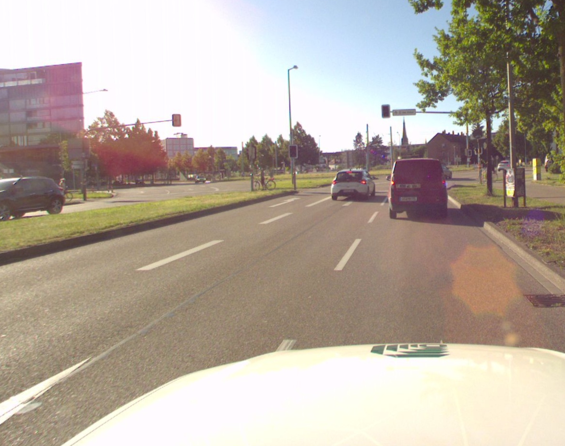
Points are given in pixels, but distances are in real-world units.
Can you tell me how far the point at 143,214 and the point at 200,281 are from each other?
31.8 ft

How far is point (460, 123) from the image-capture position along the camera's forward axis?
62.8 ft

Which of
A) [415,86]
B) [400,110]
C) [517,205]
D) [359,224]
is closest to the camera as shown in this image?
[359,224]

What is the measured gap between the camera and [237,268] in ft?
25.3

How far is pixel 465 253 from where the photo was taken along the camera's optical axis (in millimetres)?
7719

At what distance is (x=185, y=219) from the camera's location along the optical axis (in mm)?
16154

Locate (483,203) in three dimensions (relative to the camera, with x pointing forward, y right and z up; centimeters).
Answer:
(1480, 681, 58)

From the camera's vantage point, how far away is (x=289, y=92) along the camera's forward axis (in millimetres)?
38408

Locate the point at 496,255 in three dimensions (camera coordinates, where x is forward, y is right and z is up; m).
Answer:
(7.37, 3.61, -0.60)

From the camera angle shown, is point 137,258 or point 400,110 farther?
point 400,110

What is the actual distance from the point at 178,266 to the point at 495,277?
16.4 ft

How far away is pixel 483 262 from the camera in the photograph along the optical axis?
698 cm

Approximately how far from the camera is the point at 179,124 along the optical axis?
126ft

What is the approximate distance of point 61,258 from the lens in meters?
9.76

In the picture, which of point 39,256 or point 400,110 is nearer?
point 39,256

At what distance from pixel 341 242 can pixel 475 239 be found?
276 cm

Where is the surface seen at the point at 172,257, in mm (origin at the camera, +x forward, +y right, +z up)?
(9099, -1799, -551)

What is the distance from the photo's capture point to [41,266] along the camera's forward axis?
9.13 metres

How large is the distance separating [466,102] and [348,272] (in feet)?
49.6

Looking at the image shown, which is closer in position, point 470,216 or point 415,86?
point 470,216

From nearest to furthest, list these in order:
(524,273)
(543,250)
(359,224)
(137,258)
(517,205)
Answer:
(524,273) < (543,250) < (137,258) < (359,224) < (517,205)

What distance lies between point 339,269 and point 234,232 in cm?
524

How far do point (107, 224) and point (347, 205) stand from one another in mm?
8860
